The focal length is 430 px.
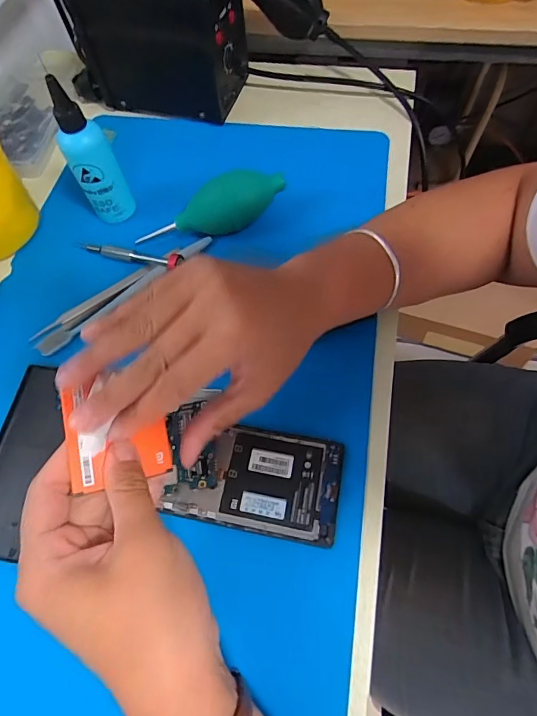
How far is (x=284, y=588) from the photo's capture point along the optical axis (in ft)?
0.95

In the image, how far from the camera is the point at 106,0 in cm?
37.4

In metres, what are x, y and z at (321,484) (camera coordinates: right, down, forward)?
(0.036, 0.085, 0.303)

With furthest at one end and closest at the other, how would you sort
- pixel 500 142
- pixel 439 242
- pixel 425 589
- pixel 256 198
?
pixel 500 142 → pixel 425 589 → pixel 256 198 → pixel 439 242

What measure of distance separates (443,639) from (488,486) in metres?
0.15

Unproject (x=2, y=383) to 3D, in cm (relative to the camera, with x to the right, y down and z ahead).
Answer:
(-22.0, 1.9, 35.4)

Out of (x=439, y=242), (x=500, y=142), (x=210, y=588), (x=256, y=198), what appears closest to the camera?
(x=210, y=588)

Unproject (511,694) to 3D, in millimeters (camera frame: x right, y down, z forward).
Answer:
(208, 285, 394)

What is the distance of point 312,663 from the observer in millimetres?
268

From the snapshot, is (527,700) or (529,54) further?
(529,54)

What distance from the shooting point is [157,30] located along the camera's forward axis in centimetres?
38.5

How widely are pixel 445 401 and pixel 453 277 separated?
219 millimetres

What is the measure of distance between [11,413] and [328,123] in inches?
18.34

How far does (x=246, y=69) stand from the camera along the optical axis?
465 millimetres

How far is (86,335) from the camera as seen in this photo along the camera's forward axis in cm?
24.4

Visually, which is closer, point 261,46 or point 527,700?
point 527,700

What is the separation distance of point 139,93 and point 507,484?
0.58 meters

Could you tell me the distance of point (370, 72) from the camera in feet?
1.49

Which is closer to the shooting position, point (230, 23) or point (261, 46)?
point (230, 23)

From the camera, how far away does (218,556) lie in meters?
0.30

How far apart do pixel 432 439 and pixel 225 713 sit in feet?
1.24

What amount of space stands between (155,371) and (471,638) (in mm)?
391

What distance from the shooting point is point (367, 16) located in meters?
0.46
